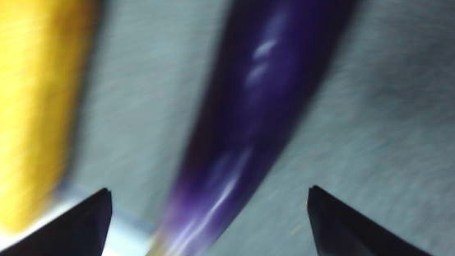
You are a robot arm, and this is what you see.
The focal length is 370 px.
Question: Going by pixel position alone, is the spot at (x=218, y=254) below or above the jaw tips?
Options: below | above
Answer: below

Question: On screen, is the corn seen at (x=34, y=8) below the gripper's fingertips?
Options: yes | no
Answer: no

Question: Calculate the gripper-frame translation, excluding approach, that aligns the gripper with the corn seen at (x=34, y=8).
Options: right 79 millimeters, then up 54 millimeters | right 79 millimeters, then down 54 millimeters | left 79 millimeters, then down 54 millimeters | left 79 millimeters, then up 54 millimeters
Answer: left 79 millimeters, then up 54 millimeters

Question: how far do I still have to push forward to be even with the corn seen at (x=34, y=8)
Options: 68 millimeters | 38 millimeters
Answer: 68 millimeters

